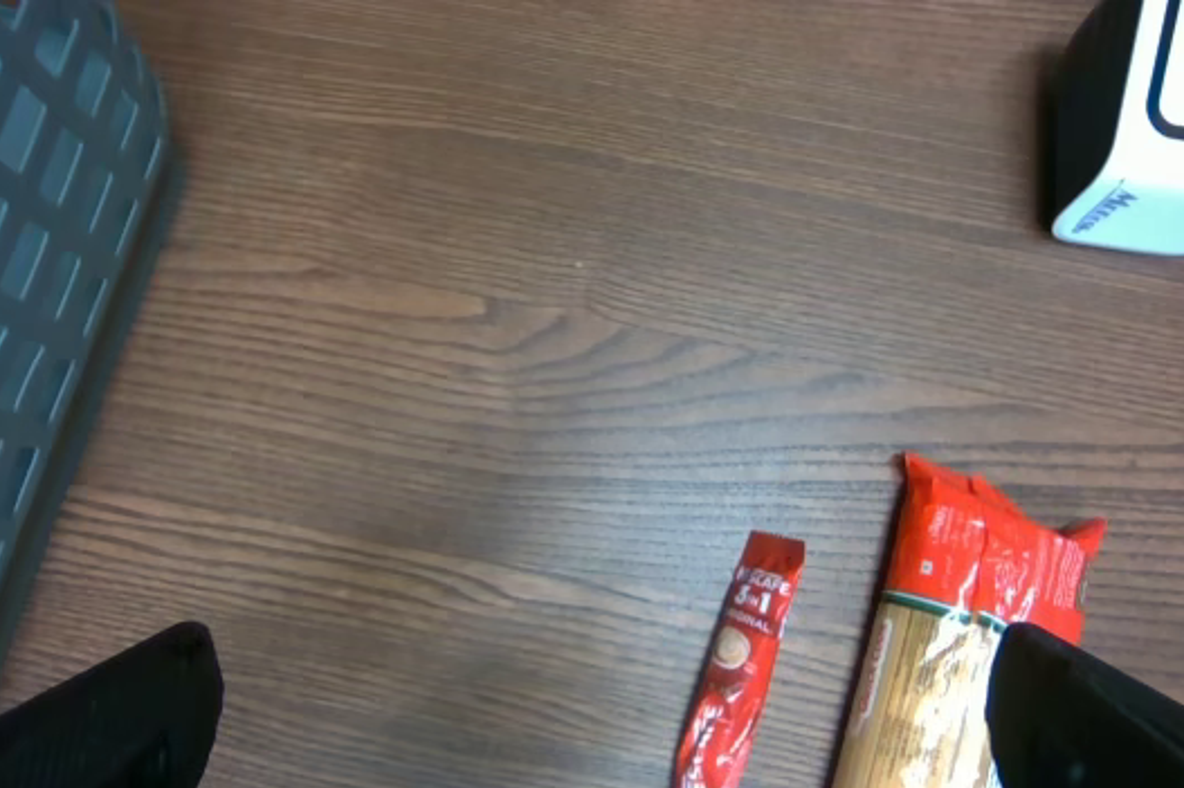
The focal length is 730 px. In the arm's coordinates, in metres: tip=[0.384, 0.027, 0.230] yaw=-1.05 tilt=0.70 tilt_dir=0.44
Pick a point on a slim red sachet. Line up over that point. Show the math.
Slim red sachet: pixel (713, 753)
Where the gripper would land: (556, 611)
Gap right in the picture ≈ 0.067 m
Gap up in the picture ≈ -0.057 m
Picture right, in the arm's axes = (cos(yaw), sin(yaw)) = (cos(-1.05), sin(-1.05)) = (0.498, -0.867)
Picture up, in the arm's axes = (-sin(yaw), cos(yaw)) = (0.867, 0.498)
Move = gap right * picture right + gap up * picture up = 0.067 * (0.498, -0.867) + (-0.057) * (0.867, 0.498) = (-0.016, -0.086) m
Target = tip + move = (0.384, 0.027) + (-0.016, -0.086) = (0.368, -0.059) m
Length of the move = sqrt((-0.016)^2 + (-0.086)^2) = 0.087 m
Lined up to begin with (within 0.02 m)? 0.087 >= 0.02, so no
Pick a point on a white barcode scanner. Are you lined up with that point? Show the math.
White barcode scanner: pixel (1182, 144)
Where the gripper would land: (556, 611)
Gap right in the picture ≈ 0.273 m
Gap up in the picture ≈ 0.203 m
Picture right, in the arm's axes = (cos(yaw), sin(yaw)) = (cos(-1.05), sin(-1.05)) = (0.498, -0.867)
Picture up, in the arm's axes = (-sin(yaw), cos(yaw)) = (0.867, 0.498)
Move = gap right * picture right + gap up * picture up = 0.273 * (0.498, -0.867) + 0.203 * (0.867, 0.498) = (0.312, -0.136) m
Target = tip + move = (0.384, 0.027) + (0.312, -0.136) = (0.696, -0.109) m
Length of the move = sqrt(0.312^2 + (-0.136)^2) = 0.340 m
Lined up (within 0.02 m)? 0.340 >= 0.02, so no
